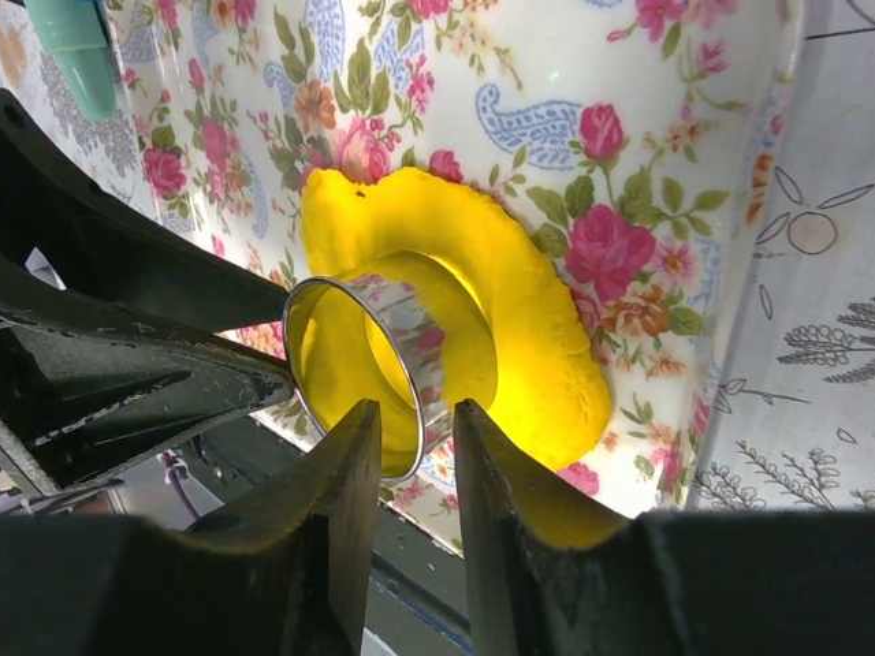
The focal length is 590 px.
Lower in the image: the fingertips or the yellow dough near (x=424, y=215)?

The fingertips.

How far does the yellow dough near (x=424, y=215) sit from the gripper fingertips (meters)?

Roughly 0.069 m.

